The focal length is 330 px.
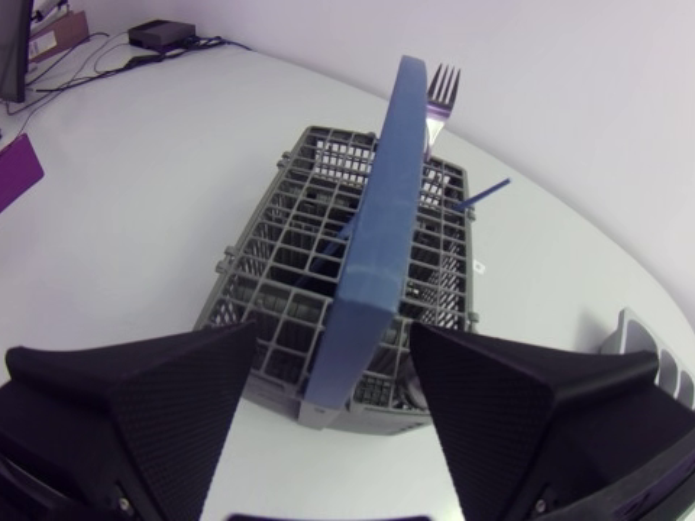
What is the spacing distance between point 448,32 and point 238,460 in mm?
630

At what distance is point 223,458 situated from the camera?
0.21 metres

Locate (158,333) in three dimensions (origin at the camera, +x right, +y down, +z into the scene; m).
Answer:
(-0.173, 0.070, 0.263)

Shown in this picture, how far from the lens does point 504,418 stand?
0.190ft

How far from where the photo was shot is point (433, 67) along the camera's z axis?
19.31 inches

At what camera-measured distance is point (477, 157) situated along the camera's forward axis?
0.51 metres

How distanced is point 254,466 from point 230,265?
164 mm

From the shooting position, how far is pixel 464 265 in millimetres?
210

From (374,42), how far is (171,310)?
1.827 ft

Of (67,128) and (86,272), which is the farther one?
(67,128)

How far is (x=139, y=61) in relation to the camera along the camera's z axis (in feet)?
1.93

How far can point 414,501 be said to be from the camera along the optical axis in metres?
0.21

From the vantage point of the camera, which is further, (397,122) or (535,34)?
(535,34)

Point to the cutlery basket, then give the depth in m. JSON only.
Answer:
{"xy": [278, 261], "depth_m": 0.207}

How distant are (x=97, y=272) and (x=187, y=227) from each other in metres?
0.12

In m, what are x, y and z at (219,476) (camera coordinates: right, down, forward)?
(-0.098, 0.172, 0.204)

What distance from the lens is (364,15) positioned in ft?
1.58

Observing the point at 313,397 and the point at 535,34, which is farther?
the point at 535,34
